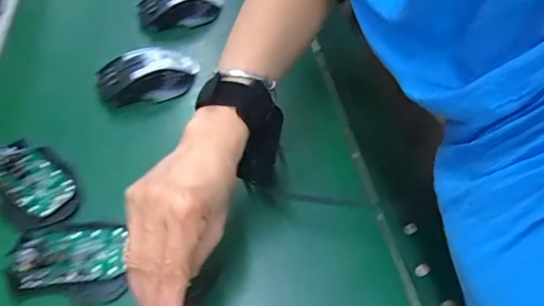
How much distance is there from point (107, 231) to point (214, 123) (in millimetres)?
142

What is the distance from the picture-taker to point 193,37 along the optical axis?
609mm

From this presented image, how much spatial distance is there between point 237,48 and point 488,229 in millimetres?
231

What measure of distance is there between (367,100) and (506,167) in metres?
0.53

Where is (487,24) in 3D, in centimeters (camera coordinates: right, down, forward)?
(10.8, -6.5, 23.6)

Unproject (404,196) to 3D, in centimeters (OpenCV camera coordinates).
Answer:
(22.0, 7.2, 78.4)

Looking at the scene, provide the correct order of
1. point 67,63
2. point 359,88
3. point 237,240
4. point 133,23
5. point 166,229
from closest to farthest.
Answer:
point 166,229, point 237,240, point 67,63, point 133,23, point 359,88

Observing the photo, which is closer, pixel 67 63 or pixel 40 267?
pixel 40 267

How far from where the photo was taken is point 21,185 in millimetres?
422

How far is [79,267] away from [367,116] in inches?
20.76

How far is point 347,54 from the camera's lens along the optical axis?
69.6 cm

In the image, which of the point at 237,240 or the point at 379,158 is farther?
the point at 379,158

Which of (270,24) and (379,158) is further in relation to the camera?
(379,158)

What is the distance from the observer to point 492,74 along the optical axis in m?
0.23

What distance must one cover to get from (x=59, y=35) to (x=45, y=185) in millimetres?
259

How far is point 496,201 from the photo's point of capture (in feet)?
0.79

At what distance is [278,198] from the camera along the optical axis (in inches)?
16.06

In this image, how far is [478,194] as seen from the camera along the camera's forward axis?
24.9cm

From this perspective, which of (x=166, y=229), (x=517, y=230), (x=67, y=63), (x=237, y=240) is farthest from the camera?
(x=67, y=63)

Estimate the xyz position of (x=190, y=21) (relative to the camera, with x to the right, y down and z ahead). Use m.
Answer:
(-0.110, -0.176, 0.600)

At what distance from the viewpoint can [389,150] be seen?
78.0cm

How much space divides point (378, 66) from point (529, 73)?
1.738 feet

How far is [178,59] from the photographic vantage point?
21.14 inches
